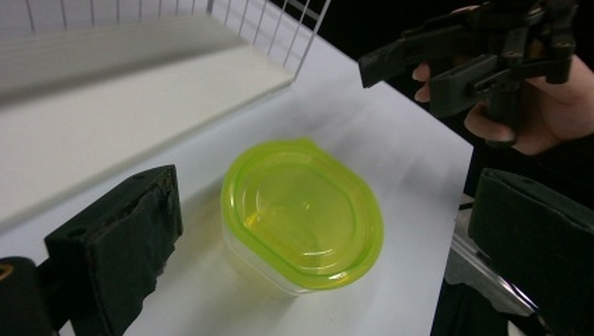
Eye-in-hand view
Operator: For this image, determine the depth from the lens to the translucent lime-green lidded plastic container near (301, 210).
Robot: Approximately 201 mm.
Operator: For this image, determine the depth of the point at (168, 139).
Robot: Approximately 243 mm.
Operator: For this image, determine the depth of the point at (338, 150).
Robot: Approximately 340 mm.
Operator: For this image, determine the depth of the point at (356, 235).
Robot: Approximately 195 mm.
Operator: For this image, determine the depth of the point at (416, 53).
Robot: Approximately 239 mm.
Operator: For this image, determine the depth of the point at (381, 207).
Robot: Approximately 304 mm.
